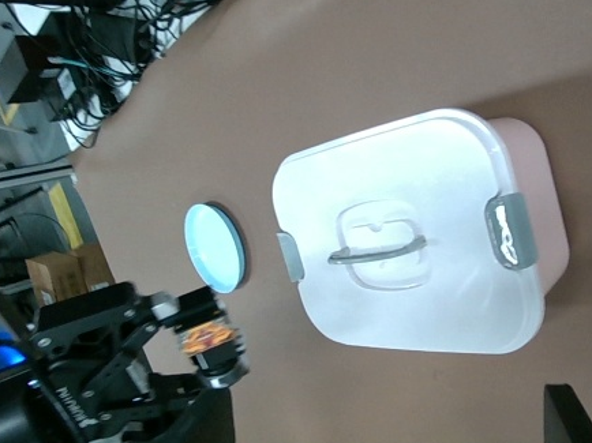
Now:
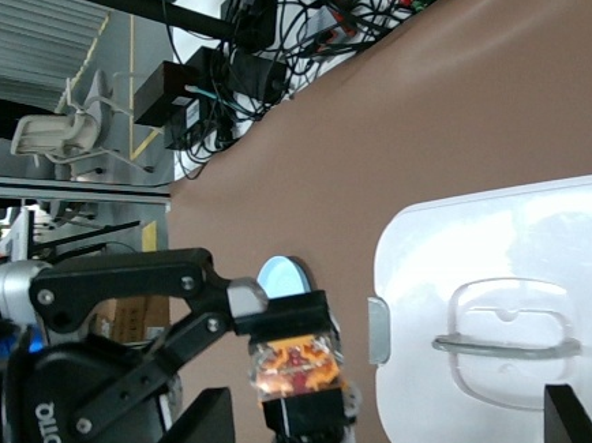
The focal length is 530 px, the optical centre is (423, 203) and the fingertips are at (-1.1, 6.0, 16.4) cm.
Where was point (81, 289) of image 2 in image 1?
[64, 332]
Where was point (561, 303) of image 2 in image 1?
[408, 212]
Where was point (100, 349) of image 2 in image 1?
[83, 353]
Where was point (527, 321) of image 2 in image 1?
[389, 229]
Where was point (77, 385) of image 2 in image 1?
[77, 374]
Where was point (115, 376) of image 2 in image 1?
[99, 366]
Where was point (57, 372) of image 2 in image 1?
[64, 371]
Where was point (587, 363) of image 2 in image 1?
[431, 250]
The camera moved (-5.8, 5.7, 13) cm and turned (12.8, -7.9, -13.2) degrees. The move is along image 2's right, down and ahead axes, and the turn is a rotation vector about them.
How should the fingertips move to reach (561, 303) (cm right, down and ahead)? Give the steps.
Match in image 1: (408, 212)
Lens distortion: small
With the camera's turn undone = (408, 212) rotated by (-12.8, 7.9, 13.2) degrees = (466, 337)
Shift in x = 466 - 561 = -95 px
Pixels from centre = 466 - 423 = 43 px
Depth = (focal length * move right - pixels from centre * move ahead) / shift = (530 * (-5.8) - 43 * 13) / (-95) = (-3074 - 559) / (-95) = -3633 / (-95) = 38.2 cm
Right of the camera = (x - centre x) * depth / focal length = (561 - 423) * 38.2 / 530 = 9.9 cm
Down from the camera = (y - centre y) * depth / focal length = (303 - 203) * 38.2 / 530 = 7.2 cm
From the fingertips = (right, down, depth) - fingertips = (9.9, 7.2, 38.2) - (-1.1, 6.0, 16.4) = (11.0, 1.2, 21.8) cm
Between the fingers? no
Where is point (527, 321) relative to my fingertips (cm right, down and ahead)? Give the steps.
Match in image 1: (389, 229)
Lens distortion: small
With the camera's turn undone = (389, 229) rotated by (-12.8, 7.9, 13.2) degrees = (443, 350)
Shift in x = 443 - 527 = -84 px
Pixels from centre = 443 - 423 = 20 px
Depth = (focal length * move right - pixels from centre * move ahead) / shift = (530 * (-5.8) - 20 * 13) / (-84) = (-3074 - 260) / (-84) = -3334 / (-84) = 39.7 cm
Right of the camera = (x - centre x) * depth / focal length = (527 - 423) * 39.7 / 530 = 7.8 cm
Down from the camera = (y - centre y) * depth / focal length = (321 - 203) * 39.7 / 530 = 8.8 cm
From the fingertips = (right, down, depth) - fingertips = (7.8, 8.8, 39.7) - (-1.1, 6.0, 16.4) = (8.9, 2.8, 23.3) cm
Between the fingers? no
